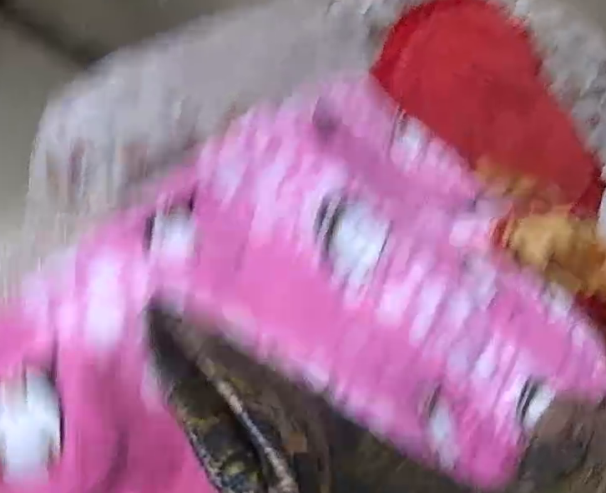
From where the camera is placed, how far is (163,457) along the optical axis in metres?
0.177

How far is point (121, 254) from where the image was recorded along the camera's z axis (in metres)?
0.252

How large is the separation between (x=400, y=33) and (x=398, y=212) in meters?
0.575

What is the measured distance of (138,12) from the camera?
126.6 cm

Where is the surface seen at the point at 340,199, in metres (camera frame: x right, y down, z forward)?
(0.024, -0.031, 0.333)

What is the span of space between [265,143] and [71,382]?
8.04 inches

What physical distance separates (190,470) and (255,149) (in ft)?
0.692

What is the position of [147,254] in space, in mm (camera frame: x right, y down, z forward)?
(-81, 3, 260)

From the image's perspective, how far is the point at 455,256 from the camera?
367mm

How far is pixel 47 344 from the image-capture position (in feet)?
0.621

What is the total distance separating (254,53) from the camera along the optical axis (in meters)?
0.605

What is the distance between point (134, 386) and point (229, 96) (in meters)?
0.364

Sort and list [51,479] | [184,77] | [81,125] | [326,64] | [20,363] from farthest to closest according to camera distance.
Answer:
[326,64] > [184,77] > [81,125] > [20,363] > [51,479]

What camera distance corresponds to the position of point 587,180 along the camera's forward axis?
0.753 m

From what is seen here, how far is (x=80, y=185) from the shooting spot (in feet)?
1.308

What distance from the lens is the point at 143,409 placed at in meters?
0.188

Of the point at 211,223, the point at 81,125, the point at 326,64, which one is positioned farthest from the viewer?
the point at 326,64

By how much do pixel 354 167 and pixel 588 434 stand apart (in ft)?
0.862

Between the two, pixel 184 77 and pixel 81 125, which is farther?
pixel 184 77

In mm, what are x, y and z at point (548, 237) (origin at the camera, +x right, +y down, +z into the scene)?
(226, -15, 436)

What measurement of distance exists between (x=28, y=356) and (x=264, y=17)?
681 mm

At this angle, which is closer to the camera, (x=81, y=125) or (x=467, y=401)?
(x=467, y=401)
